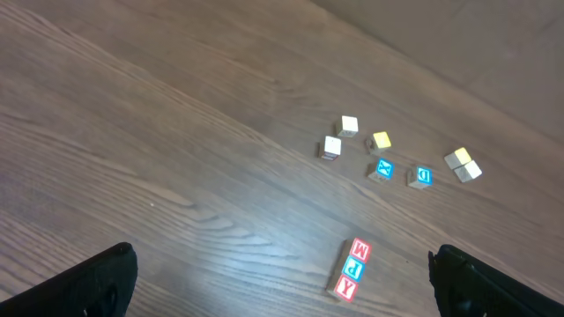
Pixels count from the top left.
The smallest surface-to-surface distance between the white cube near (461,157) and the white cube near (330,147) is 25 cm.
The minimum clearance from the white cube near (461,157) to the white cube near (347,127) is 21 cm.
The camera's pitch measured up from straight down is 26°.
